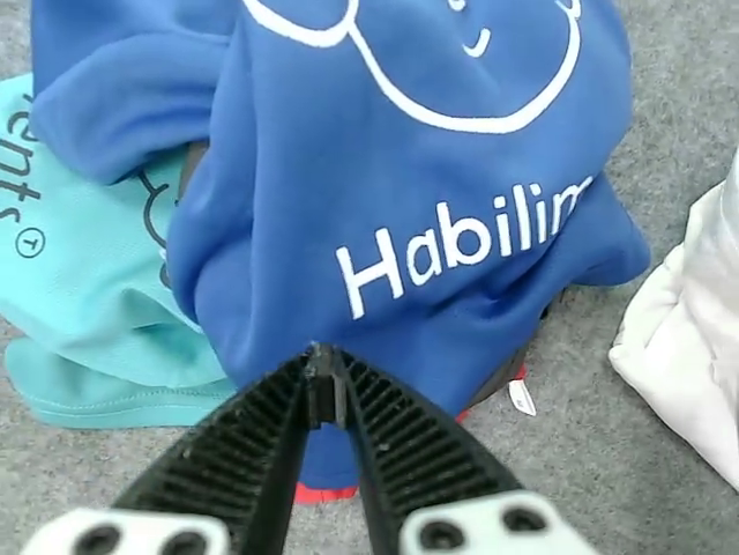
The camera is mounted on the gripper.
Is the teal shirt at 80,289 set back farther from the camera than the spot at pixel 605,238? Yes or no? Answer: yes
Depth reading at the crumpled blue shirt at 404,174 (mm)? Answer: I'd say 134 mm.
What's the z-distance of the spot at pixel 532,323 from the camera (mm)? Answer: About 169 mm.
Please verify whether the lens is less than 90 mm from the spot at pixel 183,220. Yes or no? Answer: no
